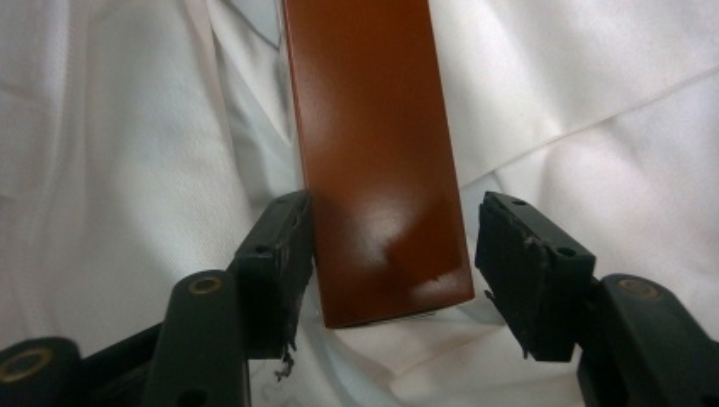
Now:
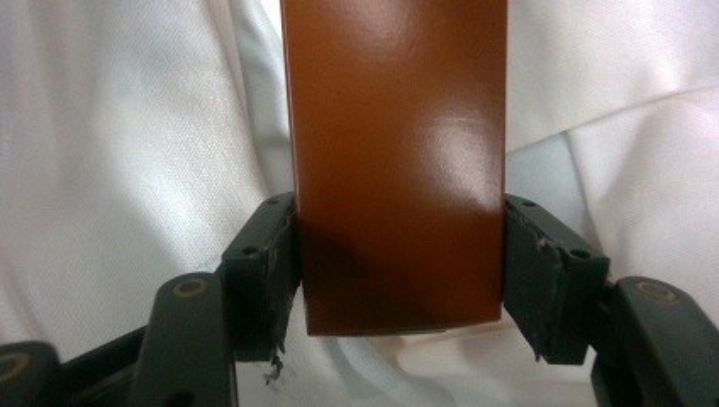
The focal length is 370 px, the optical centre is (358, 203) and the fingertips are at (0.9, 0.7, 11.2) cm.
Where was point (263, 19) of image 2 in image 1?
[249, 105]
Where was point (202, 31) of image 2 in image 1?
[206, 111]
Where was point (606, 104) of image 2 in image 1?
[517, 148]
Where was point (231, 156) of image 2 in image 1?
[232, 207]
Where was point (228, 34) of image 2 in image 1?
[223, 116]
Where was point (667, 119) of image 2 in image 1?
[559, 155]
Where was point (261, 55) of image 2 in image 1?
[247, 132]
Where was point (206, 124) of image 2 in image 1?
[211, 181]
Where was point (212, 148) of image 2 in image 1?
[217, 200]
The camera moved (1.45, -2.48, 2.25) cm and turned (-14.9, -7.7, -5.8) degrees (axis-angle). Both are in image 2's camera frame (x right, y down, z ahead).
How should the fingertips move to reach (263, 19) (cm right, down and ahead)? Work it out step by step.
Match in image 1: (249, 105)
Lens distortion: small
Without the rotation = (249, 105) rotated by (14.9, 7.7, 5.8) degrees = (309, -13)
Disparity in x = 309 - 263 = 46 px
Pixels from centre = 309 - 358 = -49 px
Depth = (focal length * move right - pixels from centre * move ahead) / disparity = (370 * 1.45 - (-49) * 2.25) / 46 = (536.5 - (-110.25)) / 46 = 646.75 / 46 = 14.1 cm
Right of the camera = (x - centre x) * depth / focal length = (263 - 358) * 14.1 / 370 = -3.6 cm
Down from the camera = (y - centre y) * depth / focal length = (19 - 203) * 14.1 / 370 = -7.0 cm
Offset = (right, down, depth) - fingertips = (-3.6, -7.0, 14.1) - (0.9, 0.7, 11.2) = (-4.5, -7.7, 2.9) cm
Between the fingers? no
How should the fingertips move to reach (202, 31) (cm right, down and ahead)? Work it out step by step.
Match in image 1: (206, 111)
Lens distortion: small
Without the rotation = (206, 111) rotated by (14.9, 7.7, 5.8) degrees = (264, -8)
Disparity in x = 264 - 202 = 62 px
Pixels from centre = 264 - 358 = -94 px
Depth = (focal length * move right - pixels from centre * move ahead) / disparity = (370 * 1.45 - (-94) * 2.25) / 62 = (536.5 - (-211.5)) / 62 = 748 / 62 = 12.1 cm
Right of the camera = (x - centre x) * depth / focal length = (202 - 358) * 12.1 / 370 = -5.1 cm
Down from the camera = (y - centre y) * depth / focal length = (31 - 203) * 12.1 / 370 = -5.6 cm
Offset = (right, down, depth) - fingertips = (-5.1, -5.6, 12.1) - (0.9, 0.7, 11.2) = (-6.0, -6.3, 0.9) cm
Between the fingers? no
